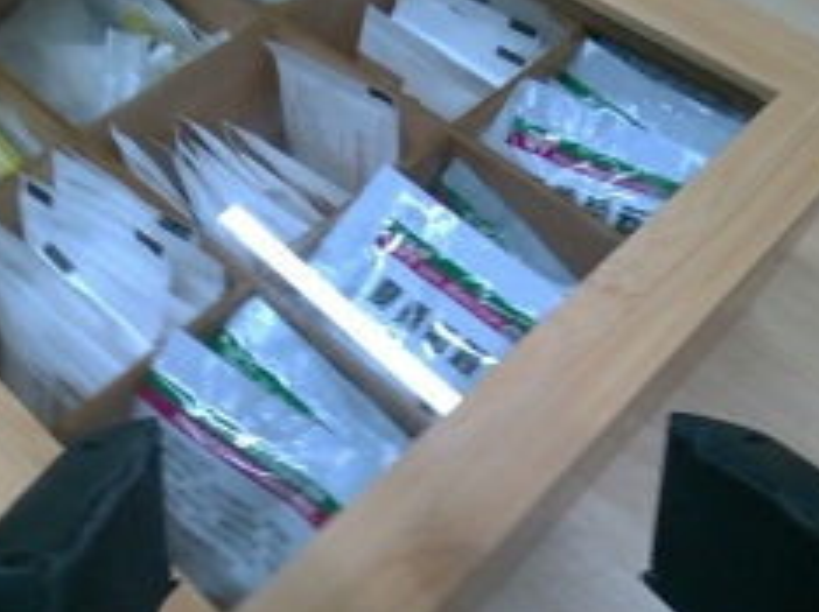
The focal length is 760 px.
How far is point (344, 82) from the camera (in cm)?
21.1
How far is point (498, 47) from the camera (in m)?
0.235
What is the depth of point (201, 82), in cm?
21.2
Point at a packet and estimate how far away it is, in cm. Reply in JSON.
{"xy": [439, 285], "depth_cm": 17.3}
